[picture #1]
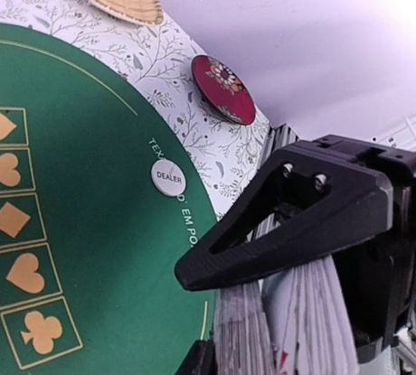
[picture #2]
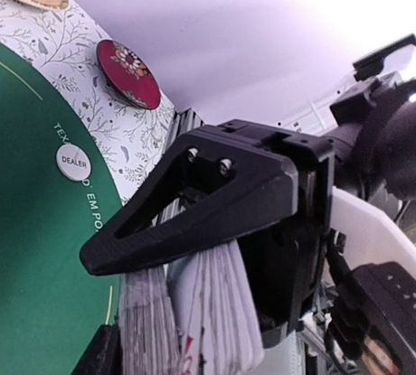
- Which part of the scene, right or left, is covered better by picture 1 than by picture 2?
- Left.
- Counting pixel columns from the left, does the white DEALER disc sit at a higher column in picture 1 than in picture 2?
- Yes.
